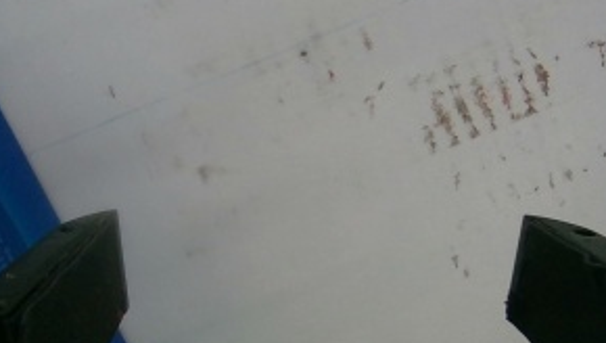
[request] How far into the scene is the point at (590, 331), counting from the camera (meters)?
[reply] 0.074 meters.
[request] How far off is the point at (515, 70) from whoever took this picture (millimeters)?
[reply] 244 millimeters.
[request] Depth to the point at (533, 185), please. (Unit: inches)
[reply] 10.0 inches.
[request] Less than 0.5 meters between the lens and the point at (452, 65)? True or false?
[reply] True.
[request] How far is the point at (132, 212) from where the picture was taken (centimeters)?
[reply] 22.2 centimeters.
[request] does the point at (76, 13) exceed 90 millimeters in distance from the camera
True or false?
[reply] True.
